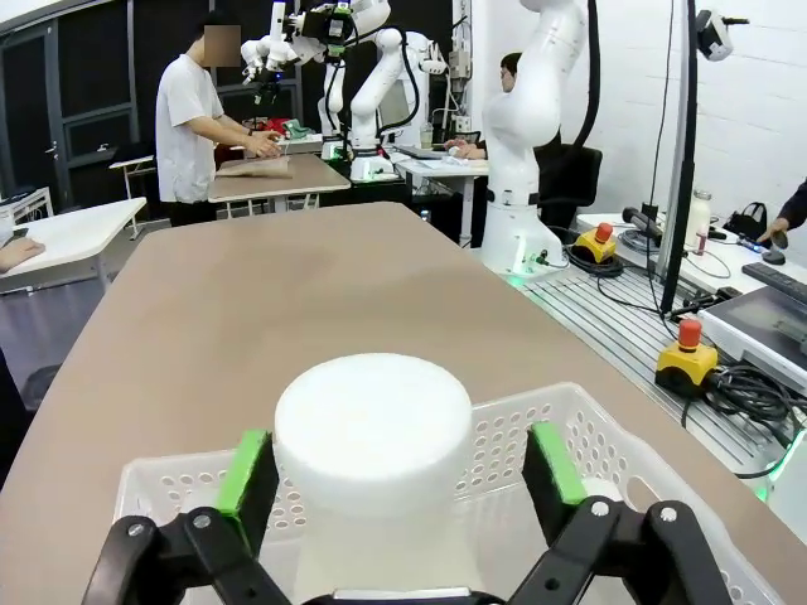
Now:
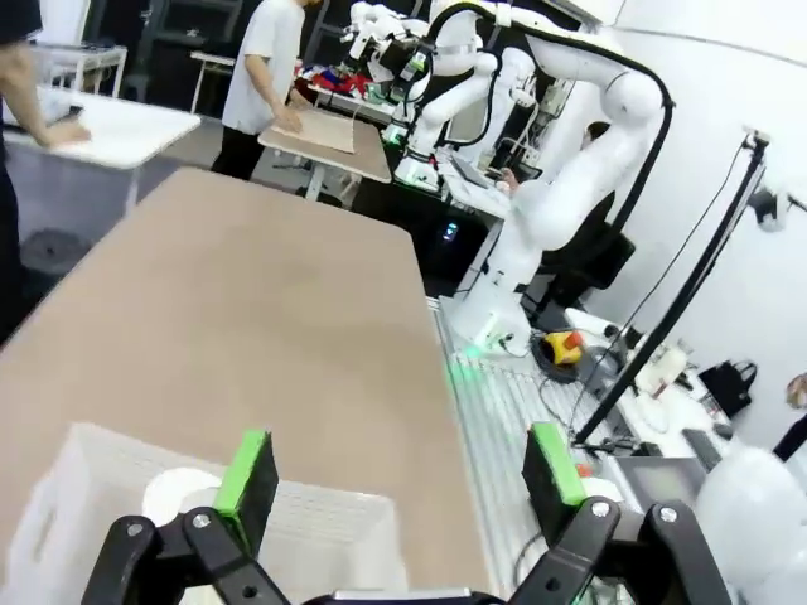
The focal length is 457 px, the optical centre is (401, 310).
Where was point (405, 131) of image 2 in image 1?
[341, 143]
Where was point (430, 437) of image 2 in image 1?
[543, 341]
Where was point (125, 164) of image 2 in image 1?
[88, 251]
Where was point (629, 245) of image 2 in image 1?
[595, 153]
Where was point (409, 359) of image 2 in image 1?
[472, 287]
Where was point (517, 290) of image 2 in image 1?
[531, 202]
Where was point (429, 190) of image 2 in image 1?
[390, 180]
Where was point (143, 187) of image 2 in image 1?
hidden
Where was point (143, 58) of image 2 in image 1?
[66, 191]
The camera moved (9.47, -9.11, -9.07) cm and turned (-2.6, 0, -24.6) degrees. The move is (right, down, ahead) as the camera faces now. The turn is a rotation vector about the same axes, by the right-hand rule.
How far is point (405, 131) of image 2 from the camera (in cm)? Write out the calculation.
Match in image 1: (341, 143)
Lens distortion: too large to triangulate
Depth ≈ 263.7 cm
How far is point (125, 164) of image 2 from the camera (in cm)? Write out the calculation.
Match in image 1: (88, 251)
Lens distortion: too large to triangulate
Depth ≈ 92.4 cm
